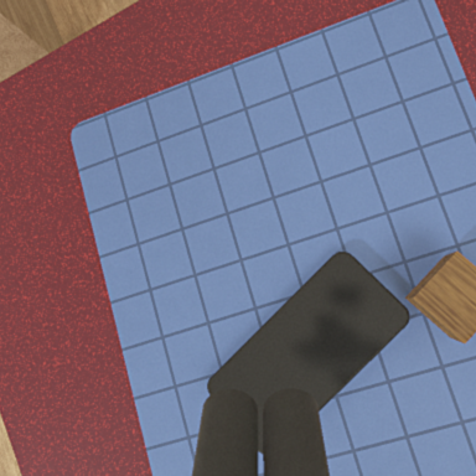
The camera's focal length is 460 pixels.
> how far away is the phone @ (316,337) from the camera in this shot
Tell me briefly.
Maybe 33.1 centimetres.
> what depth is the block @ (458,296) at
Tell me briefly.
Somewhere near 28.7 centimetres.
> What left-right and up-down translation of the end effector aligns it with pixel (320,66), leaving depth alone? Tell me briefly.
Just 4.9 centimetres right and 7.8 centimetres up.
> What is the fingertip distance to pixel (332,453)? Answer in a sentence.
Pixel (332,453) is 24.5 centimetres away.
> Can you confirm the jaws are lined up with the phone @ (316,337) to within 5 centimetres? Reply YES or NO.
NO.
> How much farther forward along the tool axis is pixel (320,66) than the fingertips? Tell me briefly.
Around 29.6 centimetres to go.
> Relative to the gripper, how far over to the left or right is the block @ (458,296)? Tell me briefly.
From here, 12.3 centimetres right.
